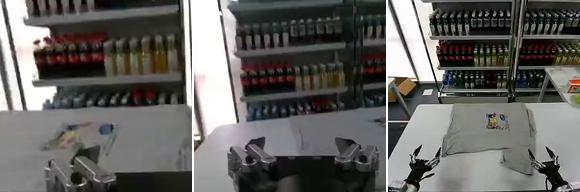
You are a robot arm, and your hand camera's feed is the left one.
Pick the farther one: the spot at pixel (0,51) or the shirt at pixel (13,154). Answer: the spot at pixel (0,51)
does the camera sit more than 38 inches from the spot at pixel (104,64) Answer: yes
What distance separates the spot at pixel (104,117) from the camera (inches)? Round it. Answer: 25 inches
Check if the spot at pixel (21,132) is closer to camera than the spot at pixel (167,24). Answer: yes
Tell me whether the spot at pixel (39,19) is closer to the camera than the spot at pixel (28,175). Answer: no
